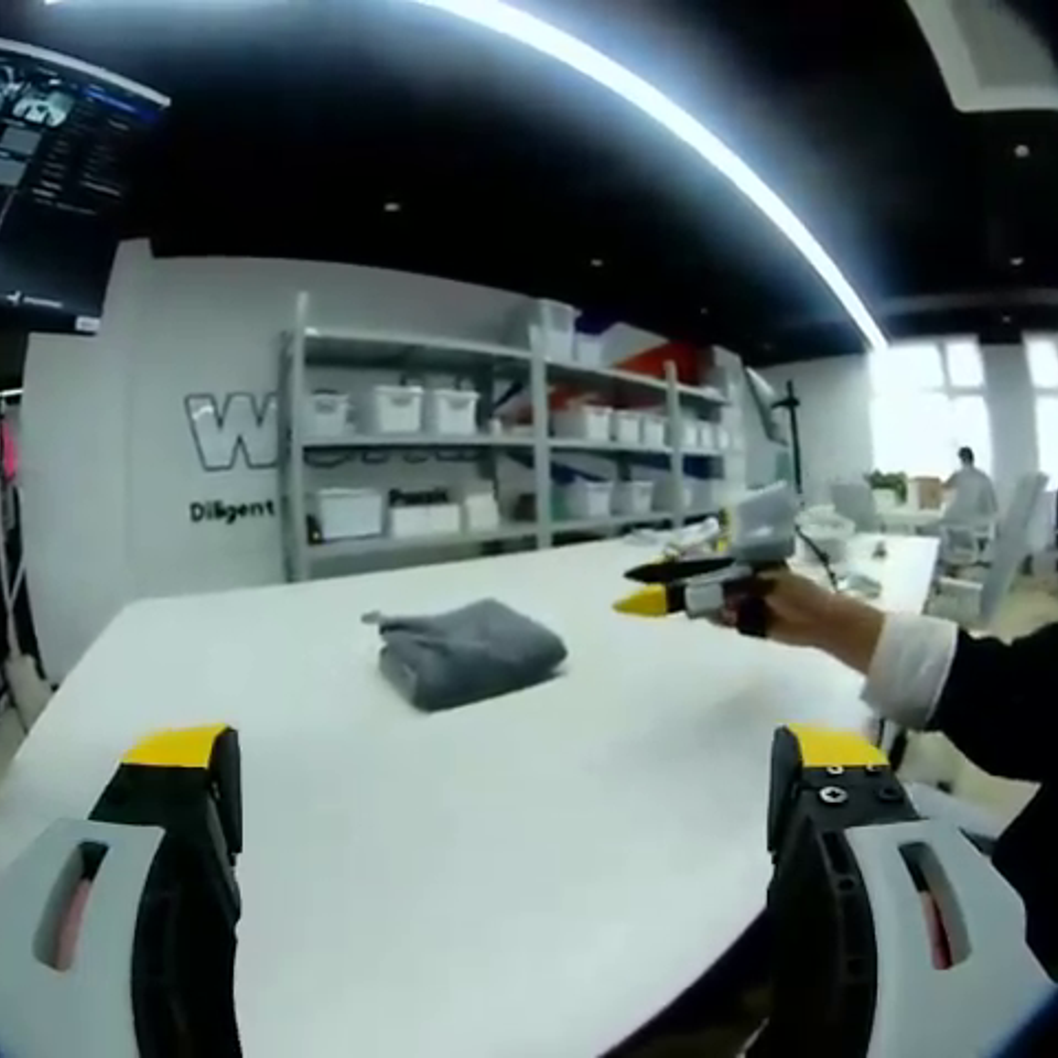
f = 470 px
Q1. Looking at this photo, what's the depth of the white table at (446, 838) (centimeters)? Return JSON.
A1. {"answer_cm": 26.6}

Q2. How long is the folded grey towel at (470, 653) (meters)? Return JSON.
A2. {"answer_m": 0.234}

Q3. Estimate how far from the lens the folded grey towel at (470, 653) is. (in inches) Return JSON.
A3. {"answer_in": 19.9}

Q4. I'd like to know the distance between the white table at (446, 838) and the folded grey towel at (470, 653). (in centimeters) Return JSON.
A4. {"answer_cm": 25.0}

